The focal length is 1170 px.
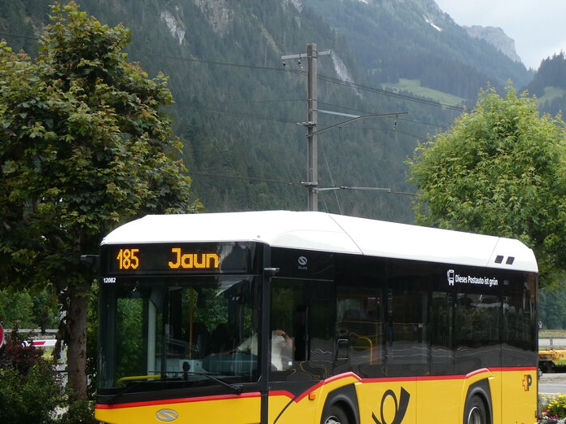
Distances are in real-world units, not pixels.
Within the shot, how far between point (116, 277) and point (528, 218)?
23600mm

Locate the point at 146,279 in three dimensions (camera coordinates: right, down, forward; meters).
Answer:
(-1.64, 0.81, 14.05)

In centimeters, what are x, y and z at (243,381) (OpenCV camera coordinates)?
(-45, 193, 1337)

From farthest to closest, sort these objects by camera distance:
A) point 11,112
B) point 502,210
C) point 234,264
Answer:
point 502,210 → point 11,112 → point 234,264

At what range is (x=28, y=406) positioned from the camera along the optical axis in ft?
54.8

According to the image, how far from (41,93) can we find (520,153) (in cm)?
2227

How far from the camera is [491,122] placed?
3745cm

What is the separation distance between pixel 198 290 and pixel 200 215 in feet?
3.56

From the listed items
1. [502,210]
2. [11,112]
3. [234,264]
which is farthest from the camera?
[502,210]

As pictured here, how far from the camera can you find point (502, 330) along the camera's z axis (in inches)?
731

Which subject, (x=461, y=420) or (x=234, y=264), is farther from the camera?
(x=461, y=420)

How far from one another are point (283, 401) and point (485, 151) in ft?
82.1

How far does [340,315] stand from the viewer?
48.5ft

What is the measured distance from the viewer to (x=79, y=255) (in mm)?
17358

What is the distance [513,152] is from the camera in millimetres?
36786

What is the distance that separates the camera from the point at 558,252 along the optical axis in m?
37.0

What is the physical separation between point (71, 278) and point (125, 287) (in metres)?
3.29

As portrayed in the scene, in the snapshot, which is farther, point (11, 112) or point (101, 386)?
point (11, 112)

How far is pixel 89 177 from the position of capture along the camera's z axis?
1711cm

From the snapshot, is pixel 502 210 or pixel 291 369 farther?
pixel 502 210

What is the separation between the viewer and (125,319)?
1402 centimetres

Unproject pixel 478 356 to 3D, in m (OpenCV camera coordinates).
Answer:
(2.97, 2.20, 17.82)

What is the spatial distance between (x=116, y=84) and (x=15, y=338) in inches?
169
